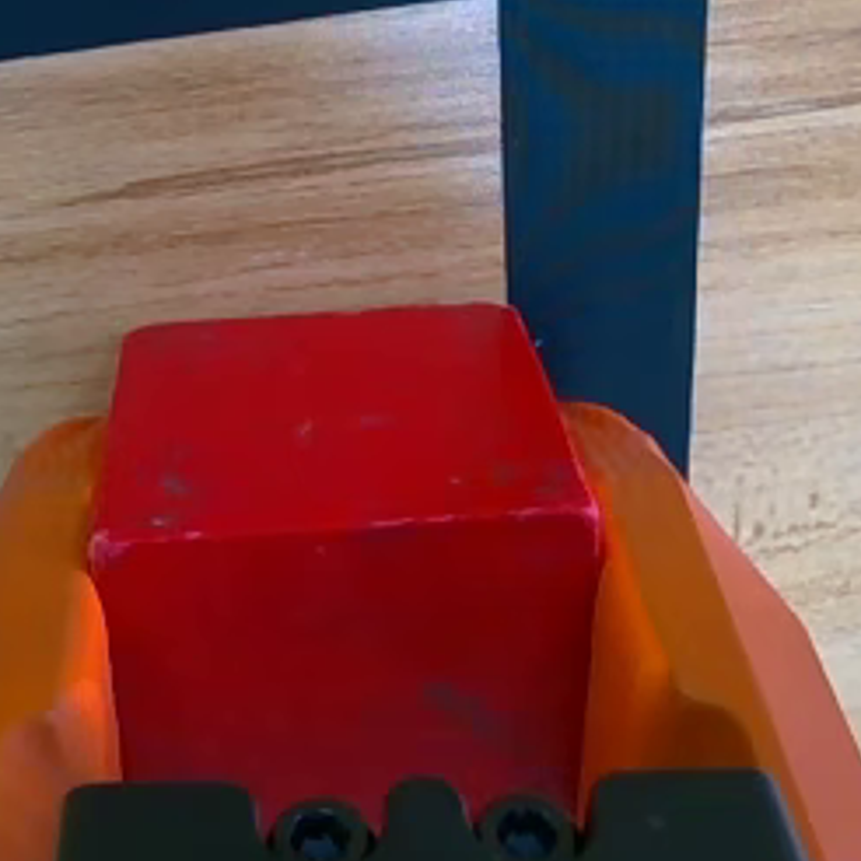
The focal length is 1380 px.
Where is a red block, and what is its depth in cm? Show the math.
Location: (344, 516)
Edges: (97, 584), (599, 551)
Apparent size = √((599 − 97)² + (584 − 551)²) = 503 px
Actual size ≈ 4.1 cm
Depth = focal length × actual size / apparent size = 1380 × 4.1 / 503 = 11.2 cm
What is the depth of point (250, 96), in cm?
13.3
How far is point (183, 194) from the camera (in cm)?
13.7
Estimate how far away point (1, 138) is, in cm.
13.3
